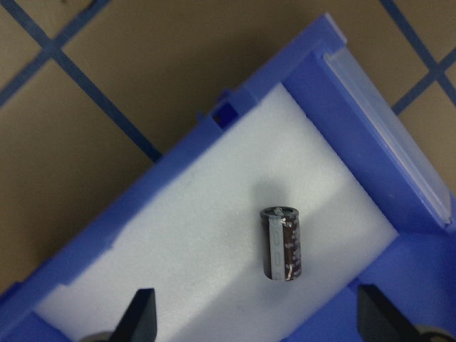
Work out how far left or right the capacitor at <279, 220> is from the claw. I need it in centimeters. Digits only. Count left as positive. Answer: -2.9
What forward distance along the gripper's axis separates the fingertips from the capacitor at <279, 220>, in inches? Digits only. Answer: 4.4
